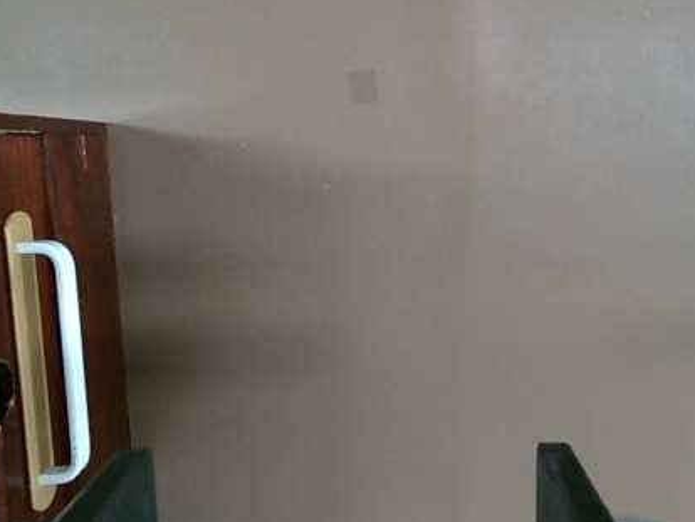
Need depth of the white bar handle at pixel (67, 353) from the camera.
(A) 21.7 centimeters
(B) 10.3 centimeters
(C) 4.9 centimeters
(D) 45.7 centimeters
D
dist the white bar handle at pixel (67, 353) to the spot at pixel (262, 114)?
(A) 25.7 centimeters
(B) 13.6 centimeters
A
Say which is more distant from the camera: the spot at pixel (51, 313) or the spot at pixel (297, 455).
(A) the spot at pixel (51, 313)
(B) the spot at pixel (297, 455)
B
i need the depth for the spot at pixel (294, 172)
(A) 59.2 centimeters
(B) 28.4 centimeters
A
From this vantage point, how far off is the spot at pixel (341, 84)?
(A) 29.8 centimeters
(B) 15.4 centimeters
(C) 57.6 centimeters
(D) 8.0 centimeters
C
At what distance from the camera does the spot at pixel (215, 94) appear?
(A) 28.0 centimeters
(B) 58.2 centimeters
B
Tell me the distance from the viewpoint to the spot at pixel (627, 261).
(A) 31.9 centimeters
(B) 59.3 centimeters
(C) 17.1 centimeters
B
